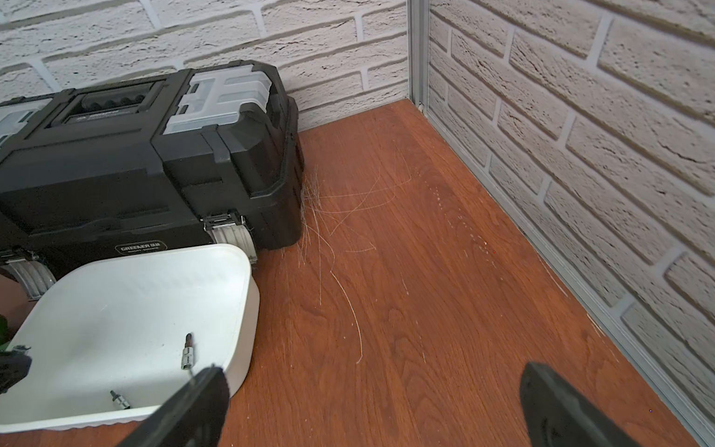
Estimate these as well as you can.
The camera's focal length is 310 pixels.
What's the depth of the spot at pixel 311,401 in this frame (m)? Answer in JSON.
=> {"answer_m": 0.331}
Distance from the spot at pixel 403,24 to the spot at pixel 364,262 (m)? Answer in JSON.
=> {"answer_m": 0.427}
The spot at pixel 441,129 vs the spot at pixel 481,76: is the first one nearer the camera? Answer in JSON.
=> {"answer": false}
The spot at pixel 364,262: more than 0.2 meters from the lens or not? Answer in JSON.
=> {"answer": true}
Quick one: depth of the spot at pixel 339,344 (m)? Answer in JSON.
=> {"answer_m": 0.360}
camera to the spot at pixel 306,423 distance pls
(Unit: m) Answer in JSON.
=> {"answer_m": 0.320}
